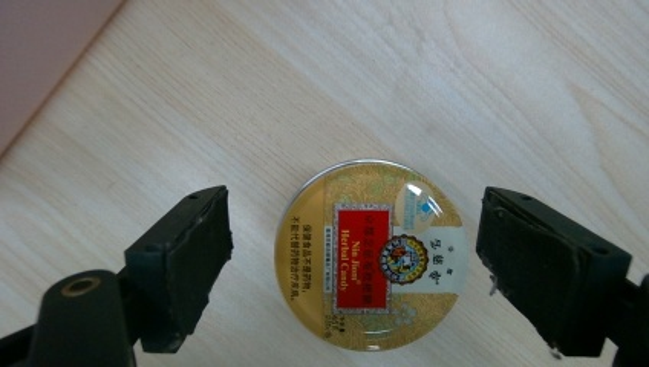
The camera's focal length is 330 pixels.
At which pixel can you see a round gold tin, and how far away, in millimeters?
(x=371, y=256), 118 millimeters
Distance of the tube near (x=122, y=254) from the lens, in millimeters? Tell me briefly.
I can't find the tube in this picture.
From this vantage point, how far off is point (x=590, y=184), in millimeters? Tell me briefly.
The distance from the camera to point (x=590, y=184) is 142 millimeters.
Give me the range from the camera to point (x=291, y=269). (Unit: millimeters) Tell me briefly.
Point (x=291, y=269) sits 118 millimeters from the camera.
